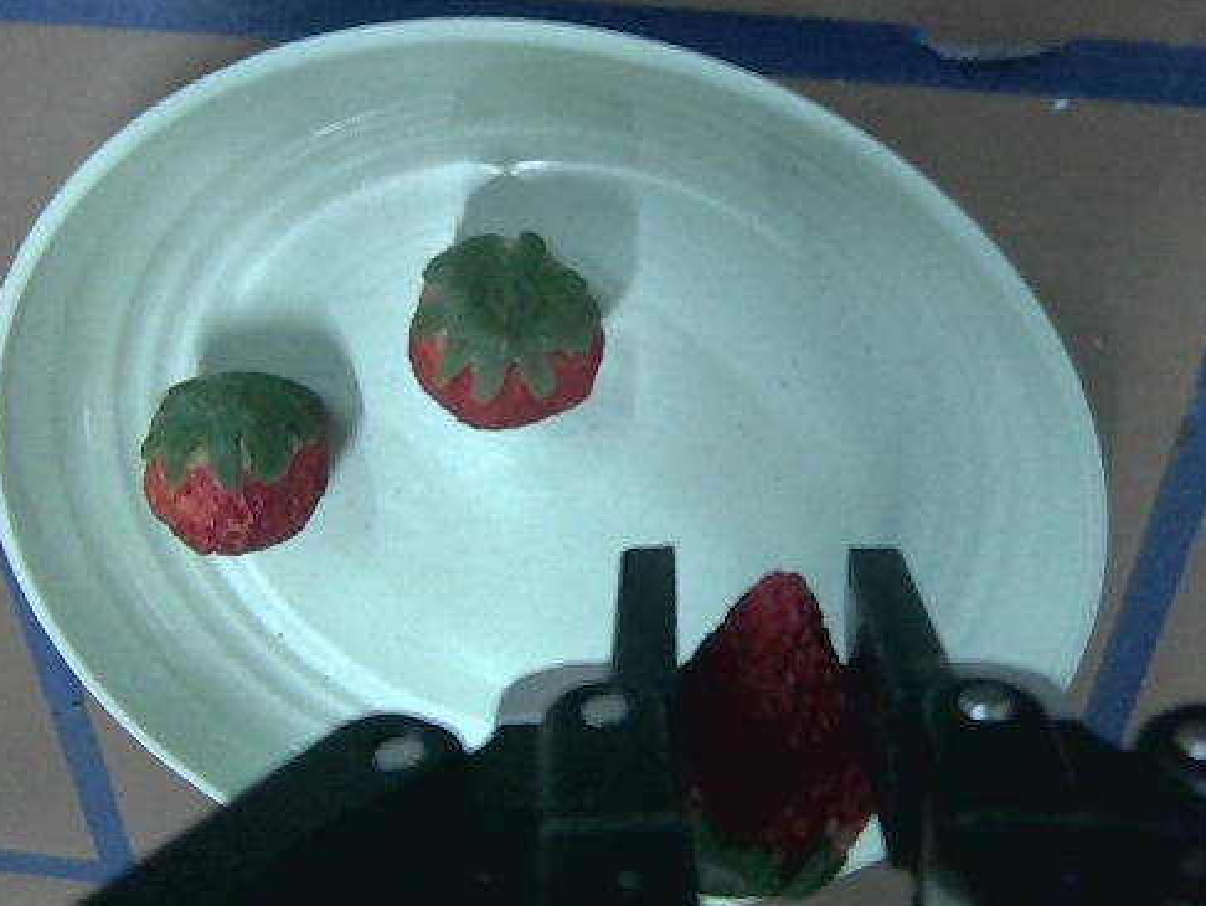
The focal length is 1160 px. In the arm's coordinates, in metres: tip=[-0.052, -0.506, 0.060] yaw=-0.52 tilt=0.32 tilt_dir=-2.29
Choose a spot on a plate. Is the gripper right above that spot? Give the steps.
Plate: pixel (837, 373)
Going straight down, the gripper lands at: (766, 613)
Offset right in the picture ≈ 0.011 m
Offset up in the picture ≈ 0.004 m
Picture right, in the arm's axes = (cos(yaw), sin(yaw)) = (cos(-0.52), sin(-0.52)) = (0.868, -0.497)
Picture up, in the arm's axes = (-sin(yaw), cos(yaw)) = (0.497, 0.868)
Move = offset right · picture right + offset up · picture up = 0.011 · (0.868, -0.497) + 0.004 · (0.497, 0.868) = (0.012, -0.002) m
Target = tip + move = (-0.052, -0.506) + (0.012, -0.002) = (-0.040, -0.508) m
Distance to move = √(0.012² + (-0.002)²) = 0.012 m
Lined up (within 0.02 m)? 0.012 < 0.02, so yes
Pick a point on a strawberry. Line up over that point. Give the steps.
Strawberry: pixel (234, 453)
Going straight down, the gripper lands at: (766, 613)
Offset right in the picture ≈ -0.090 m
Offset up in the picture ≈ 0.000 m
Picture right, in the arm's axes = (cos(yaw), sin(yaw)) = (cos(-0.52), sin(-0.52)) = (0.868, -0.497)
Picture up, in the arm's axes = (-sin(yaw), cos(yaw)) = (0.497, 0.868)
Move = offset right · picture right + offset up · picture up = -0.090 · (0.868, -0.497) + 0.000 · (0.497, 0.868) = (-0.078, 0.045) m
Target = tip + move = (-0.052, -0.506) + (-0.078, 0.045) = (-0.130, -0.461) m
Distance to move = √((-0.078)² + 0.045²) = 0.090 m
Lined up before moving (within 0.02 m)? 0.090 ≥ 0.02, so no
